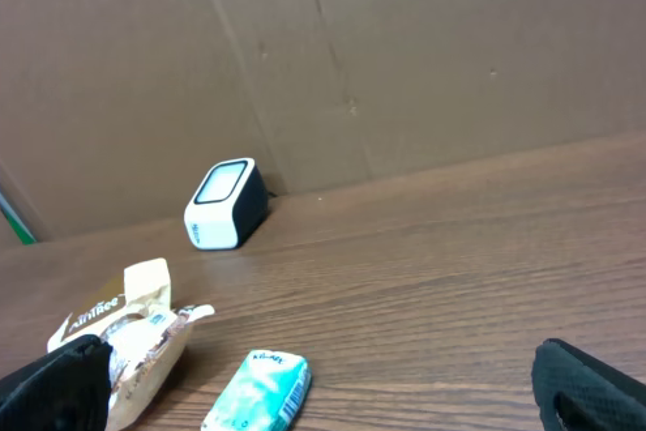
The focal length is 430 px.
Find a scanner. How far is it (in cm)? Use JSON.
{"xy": [225, 205], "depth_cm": 57.7}
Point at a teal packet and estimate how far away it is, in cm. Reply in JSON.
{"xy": [256, 395], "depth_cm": 30.3}
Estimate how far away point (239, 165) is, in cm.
63.3
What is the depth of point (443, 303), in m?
0.369
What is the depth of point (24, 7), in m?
0.680
